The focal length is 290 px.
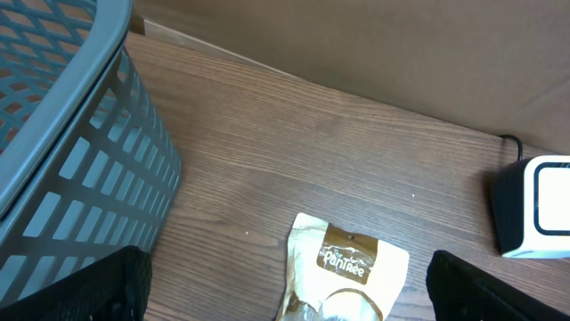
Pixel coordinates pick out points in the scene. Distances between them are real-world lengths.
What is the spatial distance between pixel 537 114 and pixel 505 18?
6.53 inches

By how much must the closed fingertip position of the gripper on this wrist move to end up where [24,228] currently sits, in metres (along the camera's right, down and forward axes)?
(-0.133, 0.001, 0.051)

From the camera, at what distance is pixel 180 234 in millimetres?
391

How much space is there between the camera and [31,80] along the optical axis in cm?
40.7

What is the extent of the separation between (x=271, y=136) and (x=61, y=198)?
0.992 ft

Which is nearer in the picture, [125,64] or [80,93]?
[80,93]

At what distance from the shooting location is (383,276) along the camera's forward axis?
359 mm

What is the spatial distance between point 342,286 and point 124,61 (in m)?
0.322

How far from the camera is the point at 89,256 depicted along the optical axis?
8.58 inches

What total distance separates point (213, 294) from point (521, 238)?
380 mm

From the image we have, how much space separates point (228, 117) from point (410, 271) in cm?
34.1

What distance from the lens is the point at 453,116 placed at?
452 millimetres

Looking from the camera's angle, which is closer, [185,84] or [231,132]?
[231,132]

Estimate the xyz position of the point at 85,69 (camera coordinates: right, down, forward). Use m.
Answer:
(-0.104, -0.048, 0.149)

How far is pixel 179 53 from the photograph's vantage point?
0.501 meters

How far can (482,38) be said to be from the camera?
327 millimetres

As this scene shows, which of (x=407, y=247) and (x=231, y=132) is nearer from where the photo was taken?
(x=407, y=247)

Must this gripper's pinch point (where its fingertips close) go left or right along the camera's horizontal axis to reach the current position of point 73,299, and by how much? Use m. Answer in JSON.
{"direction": "left", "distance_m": 0.047}

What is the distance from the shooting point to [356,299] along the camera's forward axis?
13.62 inches

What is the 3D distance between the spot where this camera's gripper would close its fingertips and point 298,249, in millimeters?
283

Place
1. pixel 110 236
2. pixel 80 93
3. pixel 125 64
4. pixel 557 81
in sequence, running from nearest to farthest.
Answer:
pixel 80 93 → pixel 125 64 → pixel 110 236 → pixel 557 81

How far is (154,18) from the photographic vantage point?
0.548 metres

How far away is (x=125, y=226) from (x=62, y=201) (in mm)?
95

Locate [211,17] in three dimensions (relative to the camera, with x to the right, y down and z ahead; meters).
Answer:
(-0.124, -0.239, 0.479)

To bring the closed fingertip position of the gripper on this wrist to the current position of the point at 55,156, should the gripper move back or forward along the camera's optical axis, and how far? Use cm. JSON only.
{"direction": "forward", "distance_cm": 4.8}

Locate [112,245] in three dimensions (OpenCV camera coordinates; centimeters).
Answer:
(-15.0, 7.3, 24.8)

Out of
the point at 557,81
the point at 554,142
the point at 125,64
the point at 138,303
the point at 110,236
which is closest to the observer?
the point at 138,303
